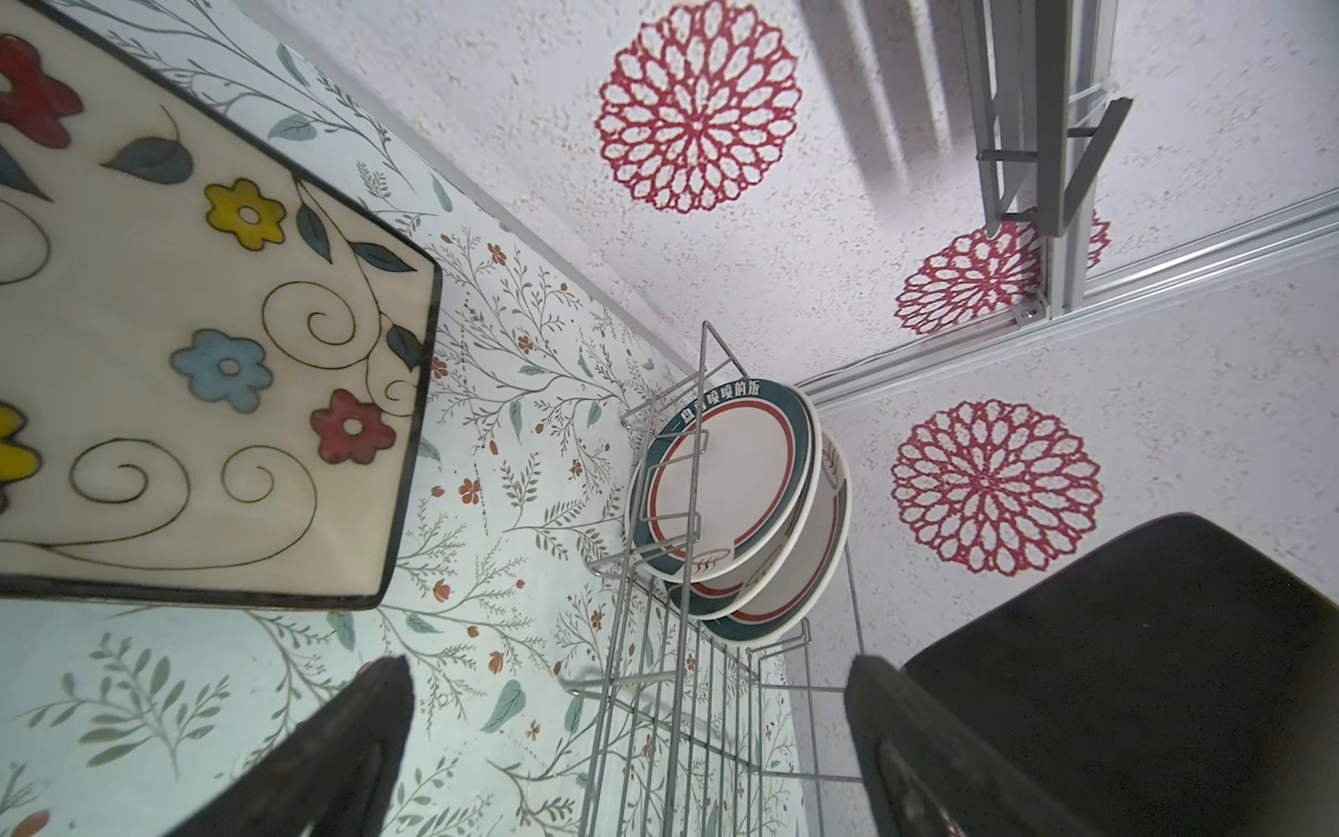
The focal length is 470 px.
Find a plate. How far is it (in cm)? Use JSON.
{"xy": [778, 605], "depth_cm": 37.1}
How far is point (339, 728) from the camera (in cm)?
7.3
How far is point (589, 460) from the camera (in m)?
0.415
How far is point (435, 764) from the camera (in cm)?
24.7
